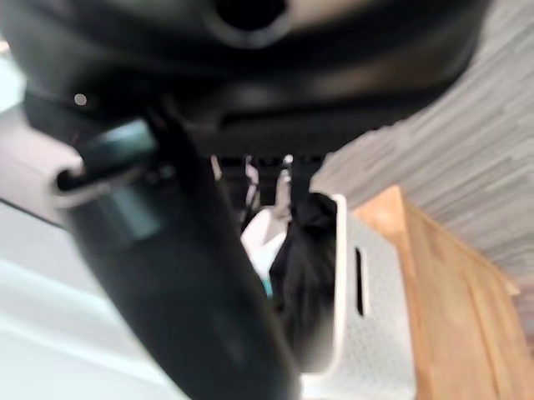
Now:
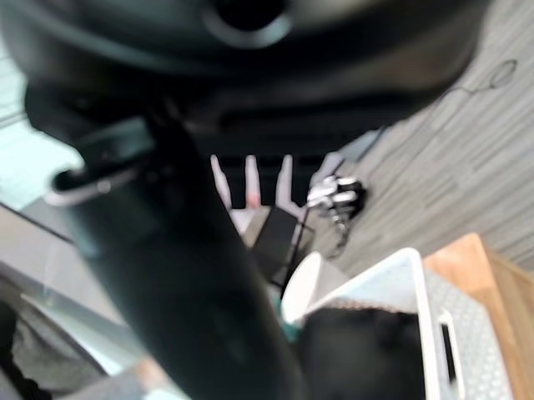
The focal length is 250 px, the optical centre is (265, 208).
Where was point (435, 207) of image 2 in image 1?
[375, 168]
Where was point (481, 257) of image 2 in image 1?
[399, 206]
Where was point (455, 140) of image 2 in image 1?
hidden
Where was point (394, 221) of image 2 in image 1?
[339, 181]
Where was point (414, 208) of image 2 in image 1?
[357, 169]
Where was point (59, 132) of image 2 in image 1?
on the gripper
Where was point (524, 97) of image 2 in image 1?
hidden
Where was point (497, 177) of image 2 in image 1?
[428, 142]
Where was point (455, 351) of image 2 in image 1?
[365, 280]
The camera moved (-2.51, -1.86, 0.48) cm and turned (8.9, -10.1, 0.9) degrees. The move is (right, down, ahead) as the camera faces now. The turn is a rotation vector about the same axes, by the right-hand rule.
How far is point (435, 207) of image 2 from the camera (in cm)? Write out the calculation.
Match in image 1: (375, 168)
Lens distortion: small
Without the rotation = (375, 168) rotated by (-8.9, 10.1, -0.9) degrees = (430, 203)
Disparity in x = 430 - 435 = -5 px, too small to triangulate
Depth by eye ~ 129.5 cm
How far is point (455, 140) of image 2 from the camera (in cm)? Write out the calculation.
Match in image 1: hidden, so can't triangulate
Depth by eye ~ 141.4 cm
